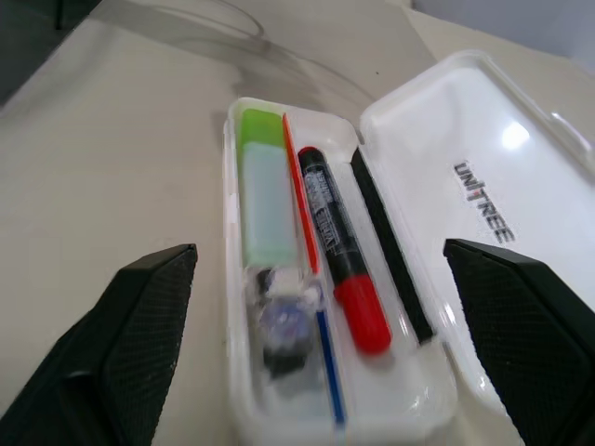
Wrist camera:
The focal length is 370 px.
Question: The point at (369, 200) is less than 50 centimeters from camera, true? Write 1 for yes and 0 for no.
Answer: 1

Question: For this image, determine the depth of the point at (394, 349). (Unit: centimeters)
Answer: 18.0 centimeters

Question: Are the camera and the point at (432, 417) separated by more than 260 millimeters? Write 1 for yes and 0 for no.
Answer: 0

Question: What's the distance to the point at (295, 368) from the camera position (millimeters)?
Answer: 148 millimeters

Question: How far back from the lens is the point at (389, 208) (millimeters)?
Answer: 211 millimeters

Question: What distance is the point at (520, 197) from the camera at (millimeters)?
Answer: 178 millimeters

